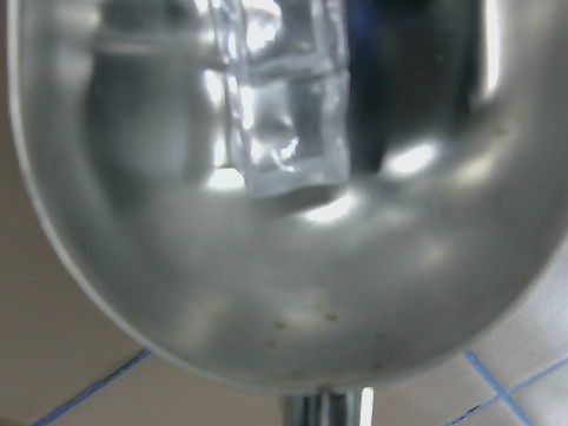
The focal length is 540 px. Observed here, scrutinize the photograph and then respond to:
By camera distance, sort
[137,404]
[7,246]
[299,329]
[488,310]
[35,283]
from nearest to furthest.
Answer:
[299,329] < [488,310] < [7,246] < [35,283] < [137,404]

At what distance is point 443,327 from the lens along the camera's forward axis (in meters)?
0.17

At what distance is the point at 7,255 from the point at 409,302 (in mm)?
276

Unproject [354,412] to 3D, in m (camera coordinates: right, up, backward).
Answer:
(0.019, -0.055, -0.150)

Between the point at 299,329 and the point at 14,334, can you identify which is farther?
the point at 14,334

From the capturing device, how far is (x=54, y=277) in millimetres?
366

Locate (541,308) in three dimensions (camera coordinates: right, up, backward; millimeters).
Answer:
(259, -96, -556)

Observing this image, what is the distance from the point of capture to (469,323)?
0.588 feet

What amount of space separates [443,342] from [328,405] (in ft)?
0.16

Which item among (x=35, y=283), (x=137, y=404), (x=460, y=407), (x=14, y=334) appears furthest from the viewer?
(x=460, y=407)

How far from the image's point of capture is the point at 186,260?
0.17 metres

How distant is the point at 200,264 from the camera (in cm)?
17.2

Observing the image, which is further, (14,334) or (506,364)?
(506,364)

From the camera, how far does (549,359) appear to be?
63.3 cm

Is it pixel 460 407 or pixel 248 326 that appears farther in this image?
pixel 460 407

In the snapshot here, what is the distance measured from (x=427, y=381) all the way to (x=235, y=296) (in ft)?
1.58

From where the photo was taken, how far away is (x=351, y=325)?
16.3 cm

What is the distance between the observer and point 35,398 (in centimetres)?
43.8

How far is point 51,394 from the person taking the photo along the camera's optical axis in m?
0.44

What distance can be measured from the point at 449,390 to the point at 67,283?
1.444 feet

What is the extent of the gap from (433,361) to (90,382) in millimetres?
354

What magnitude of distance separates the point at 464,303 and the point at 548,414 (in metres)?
0.67

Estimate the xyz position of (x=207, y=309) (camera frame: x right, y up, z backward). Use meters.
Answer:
(-0.023, -0.029, -0.164)
